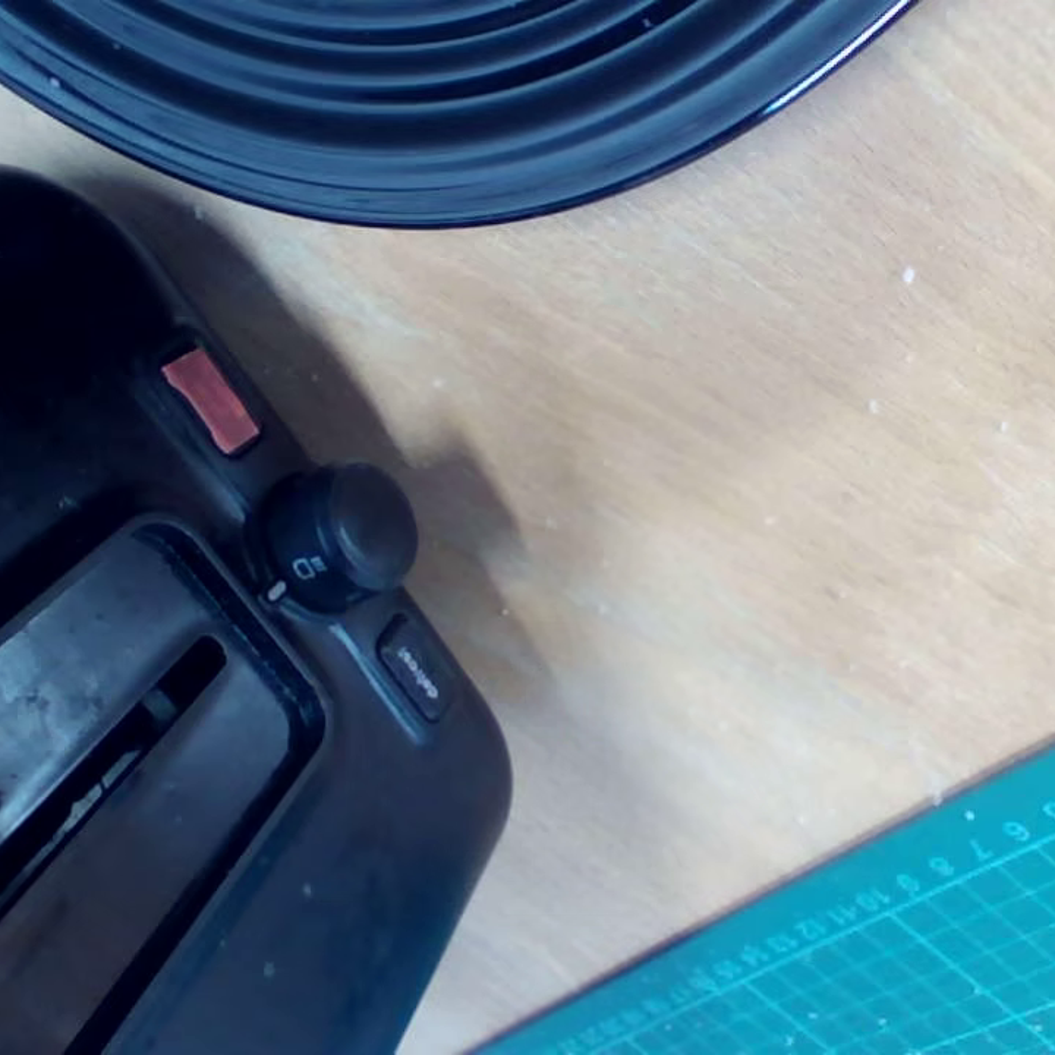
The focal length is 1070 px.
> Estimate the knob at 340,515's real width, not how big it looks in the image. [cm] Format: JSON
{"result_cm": 3.7}
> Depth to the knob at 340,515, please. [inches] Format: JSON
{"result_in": 10.2}
